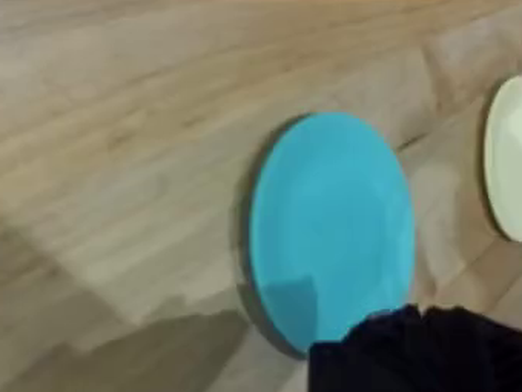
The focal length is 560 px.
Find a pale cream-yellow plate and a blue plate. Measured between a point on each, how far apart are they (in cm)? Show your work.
Pale cream-yellow plate: at (521, 136), depth ≈ 40.5 cm
Blue plate: at (330, 212), depth ≈ 26.2 cm
Offset across the image ≈ 16.4 cm
Depth offset = 40.5 - 26.2 = 14.3 cm
Total distance = √(offset across the image² + depth offset²) = √(16.4² + 14.3²) = 21.8 cm
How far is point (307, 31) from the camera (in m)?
0.25
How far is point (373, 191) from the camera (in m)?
0.28
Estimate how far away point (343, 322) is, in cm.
26.8
